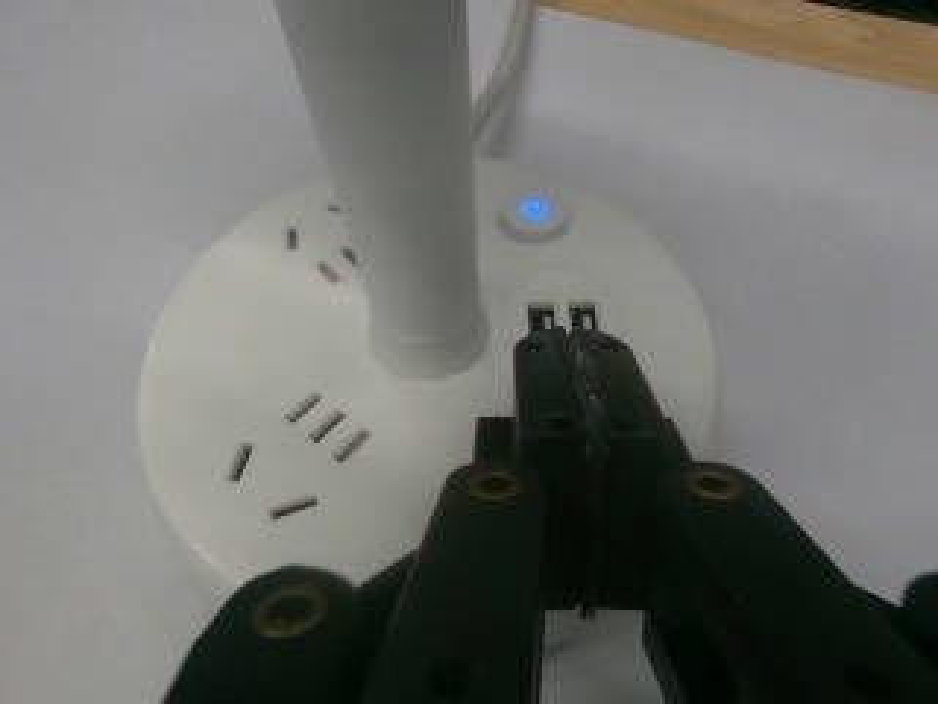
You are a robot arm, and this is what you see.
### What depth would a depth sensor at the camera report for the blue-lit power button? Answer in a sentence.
In this image, the depth of the blue-lit power button is roughly 14.6 centimetres.

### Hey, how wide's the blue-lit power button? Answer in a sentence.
The width across the blue-lit power button works out to 1.5 centimetres.

